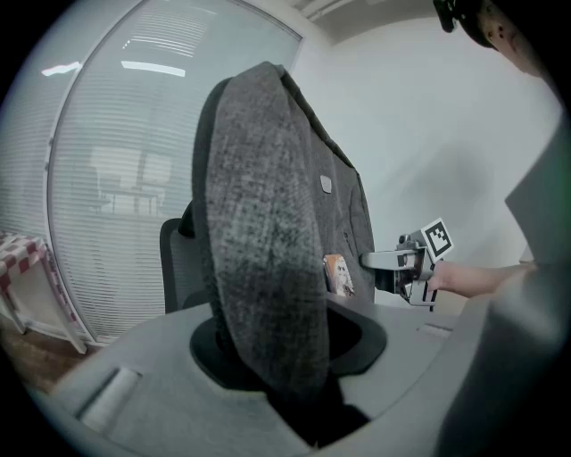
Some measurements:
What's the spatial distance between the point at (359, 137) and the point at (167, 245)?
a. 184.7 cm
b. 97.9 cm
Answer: b
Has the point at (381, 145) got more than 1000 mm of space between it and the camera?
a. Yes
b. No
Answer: b
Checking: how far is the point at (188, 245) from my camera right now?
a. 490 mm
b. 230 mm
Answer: a
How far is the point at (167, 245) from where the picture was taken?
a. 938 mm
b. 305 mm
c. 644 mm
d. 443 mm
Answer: d
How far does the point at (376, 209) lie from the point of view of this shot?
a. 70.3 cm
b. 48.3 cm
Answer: b
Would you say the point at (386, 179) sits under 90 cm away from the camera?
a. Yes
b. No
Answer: a
